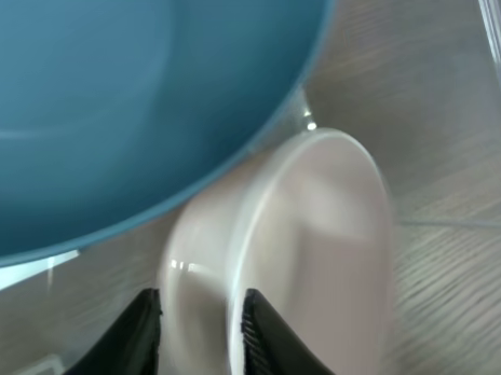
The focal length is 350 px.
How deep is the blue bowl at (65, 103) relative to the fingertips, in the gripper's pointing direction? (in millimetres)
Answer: 84 millimetres.
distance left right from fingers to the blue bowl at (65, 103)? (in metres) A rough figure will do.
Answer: Left: 0.06 metres.
